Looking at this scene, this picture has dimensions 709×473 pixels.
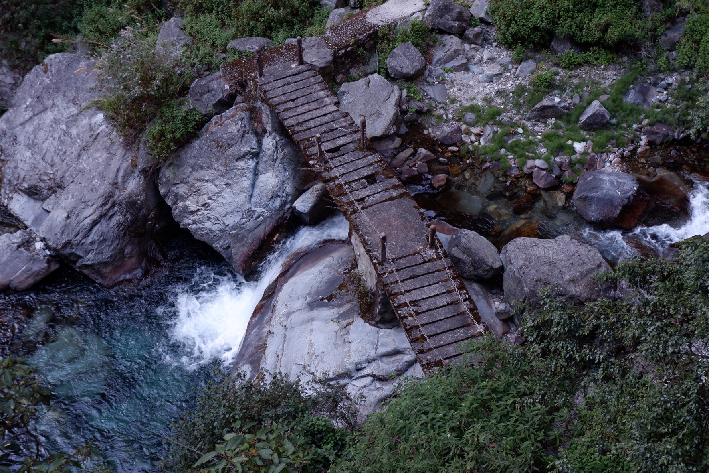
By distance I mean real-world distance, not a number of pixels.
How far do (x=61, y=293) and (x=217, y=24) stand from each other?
335 inches

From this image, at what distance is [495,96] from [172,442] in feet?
37.2

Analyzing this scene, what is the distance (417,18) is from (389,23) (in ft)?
2.69

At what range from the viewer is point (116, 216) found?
44.3 feet

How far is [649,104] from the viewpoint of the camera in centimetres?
1347

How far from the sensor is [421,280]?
378 inches

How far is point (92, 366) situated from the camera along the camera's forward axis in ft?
38.8

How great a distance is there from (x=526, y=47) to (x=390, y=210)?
7.15 m

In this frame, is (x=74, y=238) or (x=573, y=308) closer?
(x=573, y=308)

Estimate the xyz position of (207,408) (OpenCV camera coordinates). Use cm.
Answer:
(-220, 256, 814)

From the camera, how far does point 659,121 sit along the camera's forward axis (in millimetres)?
13221

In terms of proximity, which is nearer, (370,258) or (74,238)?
(370,258)

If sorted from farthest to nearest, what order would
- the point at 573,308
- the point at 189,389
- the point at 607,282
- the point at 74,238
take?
the point at 74,238, the point at 189,389, the point at 607,282, the point at 573,308

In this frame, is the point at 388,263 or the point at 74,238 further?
the point at 74,238

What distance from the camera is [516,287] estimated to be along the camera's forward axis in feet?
32.5

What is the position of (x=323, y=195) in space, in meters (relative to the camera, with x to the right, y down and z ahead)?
(-0.73, -0.96, 12.75)

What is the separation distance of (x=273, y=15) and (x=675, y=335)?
13.7m

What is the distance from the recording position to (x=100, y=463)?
9.85 metres

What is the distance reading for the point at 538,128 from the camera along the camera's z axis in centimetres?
1380

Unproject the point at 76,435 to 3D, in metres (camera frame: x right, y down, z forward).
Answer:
(-5.40, 3.85, 10.62)

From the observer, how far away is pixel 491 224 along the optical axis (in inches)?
491

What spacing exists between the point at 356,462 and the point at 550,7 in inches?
492

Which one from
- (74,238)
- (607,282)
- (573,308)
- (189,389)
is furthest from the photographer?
(74,238)
